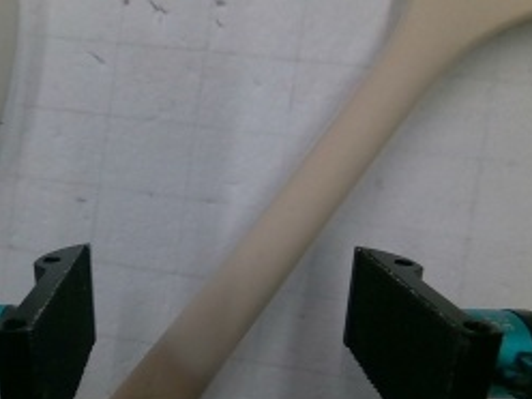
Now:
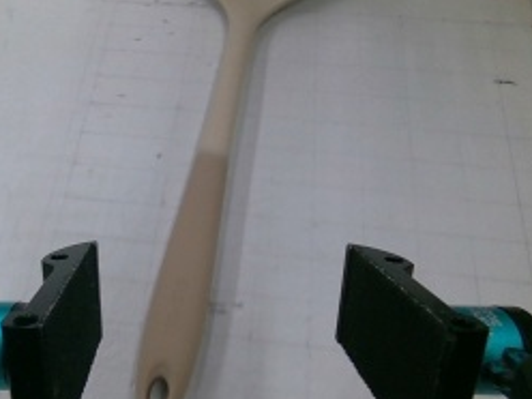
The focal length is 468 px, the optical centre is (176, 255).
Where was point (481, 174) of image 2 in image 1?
out of view
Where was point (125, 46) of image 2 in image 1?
out of view
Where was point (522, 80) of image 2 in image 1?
out of view
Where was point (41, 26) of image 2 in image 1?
out of view
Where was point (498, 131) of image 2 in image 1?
out of view
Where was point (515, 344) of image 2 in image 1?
on the gripper
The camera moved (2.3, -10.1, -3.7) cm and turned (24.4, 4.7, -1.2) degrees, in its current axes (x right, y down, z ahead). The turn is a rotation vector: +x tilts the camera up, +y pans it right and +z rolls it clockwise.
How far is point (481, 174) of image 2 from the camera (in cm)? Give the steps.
Same point in image 1: out of view, so can't triangulate
Depth ≈ 22.4 cm
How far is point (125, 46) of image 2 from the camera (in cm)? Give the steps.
Same point in image 1: out of view, so can't triangulate
Depth ≈ 26.8 cm
